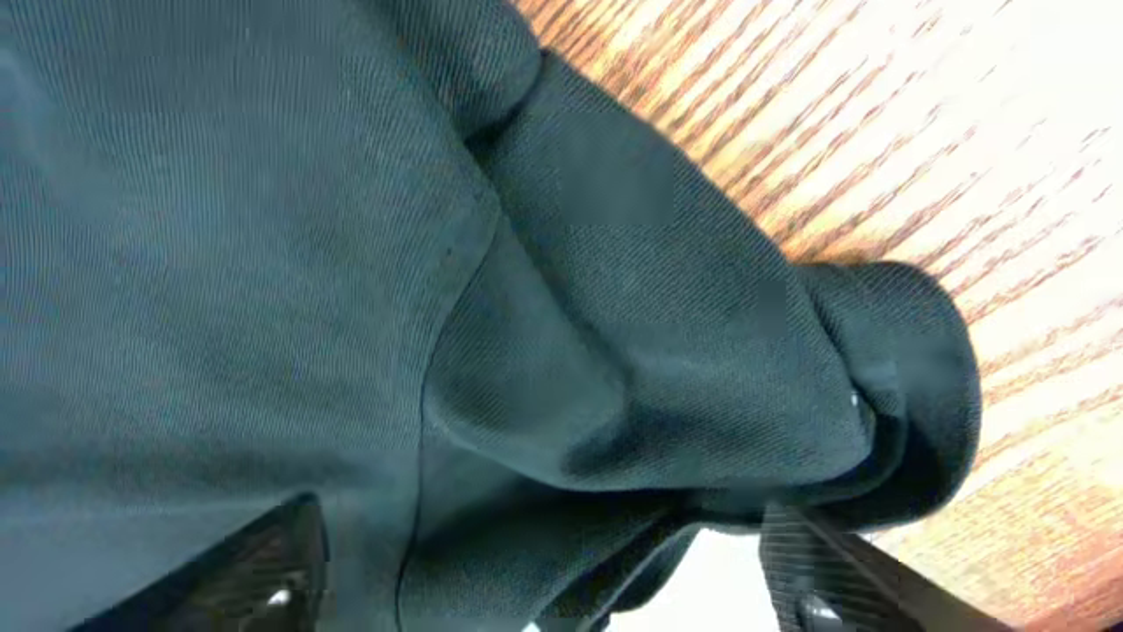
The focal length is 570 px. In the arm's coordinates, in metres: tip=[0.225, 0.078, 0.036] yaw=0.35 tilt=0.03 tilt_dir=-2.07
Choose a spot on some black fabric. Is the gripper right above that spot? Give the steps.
Black fabric: pixel (667, 351)
Going straight down, the gripper lands at: (560, 398)
Error right in the picture ≈ 0.024 m
Error up in the picture ≈ 0.010 m
Picture right, in the arm's axes = (cos(yaw), sin(yaw)) = (cos(0.35), sin(0.35)) = (0.939, 0.343)
Picture up, in the arm's axes = (-sin(yaw), cos(yaw)) = (-0.343, 0.939)
Move = error right · picture right + error up · picture up = 0.024 · (0.939, 0.343) + 0.010 · (-0.343, 0.939) = (0.019, 0.018) m
New position = tip + move = (0.225, 0.078) + (0.019, 0.018) = (0.244, 0.096) m
Distance to move = √(0.019² + 0.018²) = 0.026 m
Lined up (within 0.02 m)? 0.026 ≥ 0.02, so no
